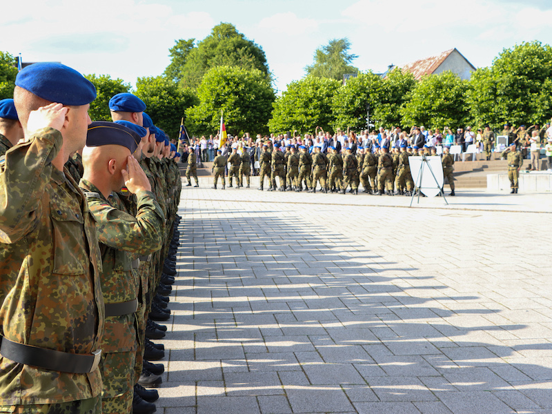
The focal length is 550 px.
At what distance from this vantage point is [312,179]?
24.6 meters

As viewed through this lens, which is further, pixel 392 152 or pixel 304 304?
pixel 392 152

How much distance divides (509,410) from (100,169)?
2964 millimetres

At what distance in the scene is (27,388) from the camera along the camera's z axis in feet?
5.76

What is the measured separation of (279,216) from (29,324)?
13.2m

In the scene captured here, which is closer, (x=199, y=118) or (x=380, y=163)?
(x=380, y=163)

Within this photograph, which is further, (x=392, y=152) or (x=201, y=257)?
(x=392, y=152)

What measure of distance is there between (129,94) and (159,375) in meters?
2.36

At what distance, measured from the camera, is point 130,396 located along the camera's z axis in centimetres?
267

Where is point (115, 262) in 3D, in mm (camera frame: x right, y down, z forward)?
(-801, 277, 2721)

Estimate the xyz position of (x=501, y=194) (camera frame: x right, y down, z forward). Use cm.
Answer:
(874, -50, 2138)

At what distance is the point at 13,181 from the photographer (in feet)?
5.19

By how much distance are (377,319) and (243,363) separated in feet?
5.80

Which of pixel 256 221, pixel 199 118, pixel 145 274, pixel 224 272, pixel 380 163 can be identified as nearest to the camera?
pixel 145 274

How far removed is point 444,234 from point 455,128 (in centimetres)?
3179

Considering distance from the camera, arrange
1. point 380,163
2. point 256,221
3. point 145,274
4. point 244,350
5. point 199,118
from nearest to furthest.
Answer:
point 145,274
point 244,350
point 256,221
point 380,163
point 199,118

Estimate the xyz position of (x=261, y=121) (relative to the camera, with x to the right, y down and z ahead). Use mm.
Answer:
(-1516, -8701, 55890)

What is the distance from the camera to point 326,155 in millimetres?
23583

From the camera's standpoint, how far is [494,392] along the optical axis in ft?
12.6

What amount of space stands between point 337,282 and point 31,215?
5.91 metres

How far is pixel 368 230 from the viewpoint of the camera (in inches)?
468

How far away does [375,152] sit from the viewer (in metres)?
22.7

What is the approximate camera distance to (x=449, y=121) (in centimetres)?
4010
